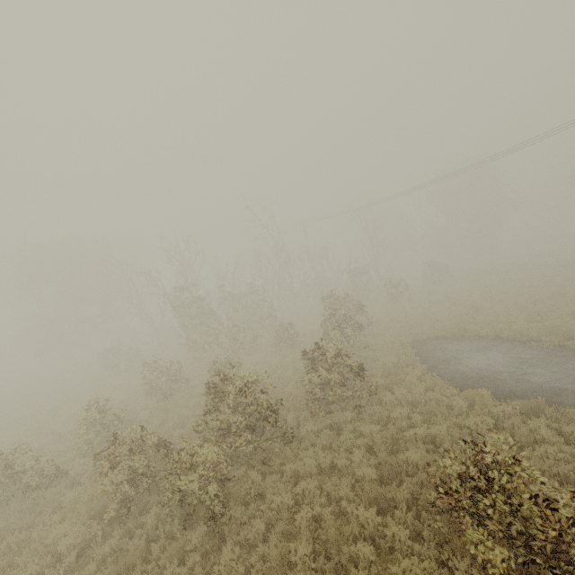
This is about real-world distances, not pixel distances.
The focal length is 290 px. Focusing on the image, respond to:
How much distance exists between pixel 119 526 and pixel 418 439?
881 cm

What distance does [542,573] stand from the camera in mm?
4699

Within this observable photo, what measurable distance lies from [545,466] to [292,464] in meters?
6.12

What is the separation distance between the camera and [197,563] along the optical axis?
6.35m

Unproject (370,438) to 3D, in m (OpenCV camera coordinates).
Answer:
(2.53, 4.60, 8.74)

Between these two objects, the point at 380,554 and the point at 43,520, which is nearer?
the point at 380,554

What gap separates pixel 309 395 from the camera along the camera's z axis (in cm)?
1219

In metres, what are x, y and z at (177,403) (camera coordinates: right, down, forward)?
(-5.67, 6.00, 14.82)

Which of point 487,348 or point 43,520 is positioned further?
point 487,348

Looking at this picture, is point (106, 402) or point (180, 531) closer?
point (180, 531)

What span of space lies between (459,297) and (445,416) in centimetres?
1772

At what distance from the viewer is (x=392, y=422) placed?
9289mm

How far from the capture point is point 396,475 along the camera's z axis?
7809 millimetres

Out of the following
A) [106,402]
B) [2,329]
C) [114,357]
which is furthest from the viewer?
[2,329]

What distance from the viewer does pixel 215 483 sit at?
720 cm

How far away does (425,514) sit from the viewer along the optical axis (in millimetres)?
6176

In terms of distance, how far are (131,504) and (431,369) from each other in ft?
41.5

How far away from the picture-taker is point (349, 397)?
38.8 ft

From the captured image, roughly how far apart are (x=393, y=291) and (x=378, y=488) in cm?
2286

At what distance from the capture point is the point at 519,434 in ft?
26.0

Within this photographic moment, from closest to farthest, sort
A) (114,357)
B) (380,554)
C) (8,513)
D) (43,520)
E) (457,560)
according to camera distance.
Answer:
(457,560), (380,554), (43,520), (8,513), (114,357)
